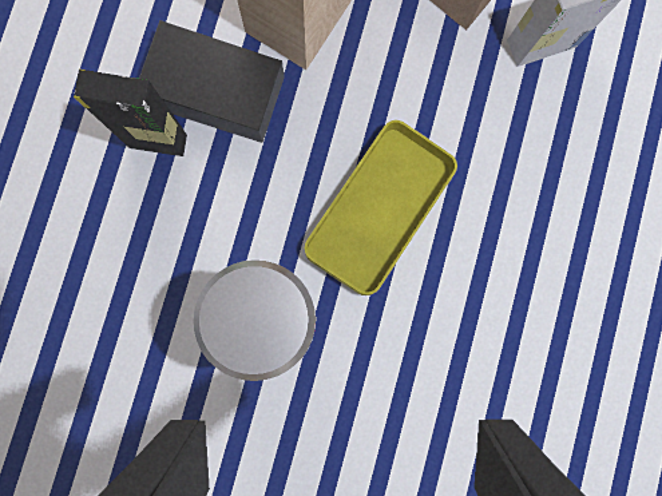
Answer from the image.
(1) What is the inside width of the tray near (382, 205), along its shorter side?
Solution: around 6.4 centimeters
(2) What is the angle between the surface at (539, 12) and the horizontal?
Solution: around 90°
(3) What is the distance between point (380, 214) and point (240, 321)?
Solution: around 17.5 centimeters
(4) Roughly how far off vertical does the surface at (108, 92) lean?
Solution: around 90°
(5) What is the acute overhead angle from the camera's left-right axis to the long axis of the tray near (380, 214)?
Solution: around 56°
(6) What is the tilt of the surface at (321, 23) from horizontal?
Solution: around 90°
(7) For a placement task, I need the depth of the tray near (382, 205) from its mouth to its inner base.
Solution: around 1.5 centimeters
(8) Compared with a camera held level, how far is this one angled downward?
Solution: around 81°
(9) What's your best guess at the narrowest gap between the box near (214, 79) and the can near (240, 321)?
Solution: around 11.1 centimeters
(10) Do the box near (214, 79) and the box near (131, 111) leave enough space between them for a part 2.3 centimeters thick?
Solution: no
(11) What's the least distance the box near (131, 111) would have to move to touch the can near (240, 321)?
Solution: around 11.7 centimeters
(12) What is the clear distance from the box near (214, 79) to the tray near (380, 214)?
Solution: around 7.6 centimeters
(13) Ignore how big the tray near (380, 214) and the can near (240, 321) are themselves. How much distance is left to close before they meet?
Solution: around 2.1 centimeters
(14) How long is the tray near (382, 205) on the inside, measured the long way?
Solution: around 12.9 centimeters
